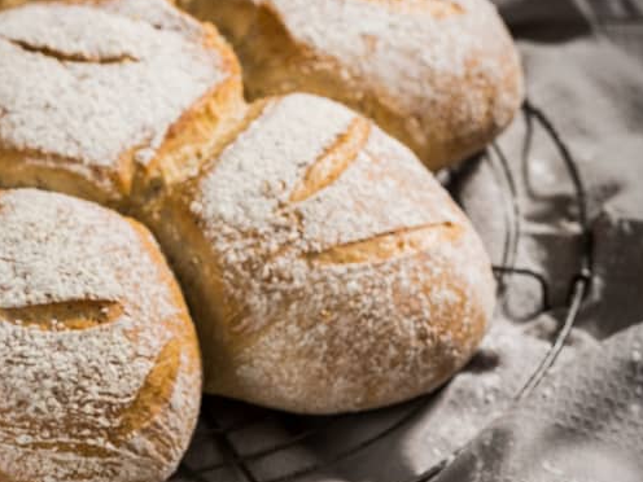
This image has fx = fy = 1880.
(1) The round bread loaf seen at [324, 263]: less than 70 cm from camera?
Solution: Yes.
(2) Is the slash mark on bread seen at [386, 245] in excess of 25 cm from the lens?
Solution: Yes.
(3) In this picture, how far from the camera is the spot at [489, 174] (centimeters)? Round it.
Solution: Roughly 67 cm.
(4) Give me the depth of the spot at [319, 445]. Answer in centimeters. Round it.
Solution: Roughly 57 cm.
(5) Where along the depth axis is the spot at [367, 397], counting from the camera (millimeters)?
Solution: Roughly 558 mm.
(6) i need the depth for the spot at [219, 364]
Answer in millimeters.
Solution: Roughly 559 mm.
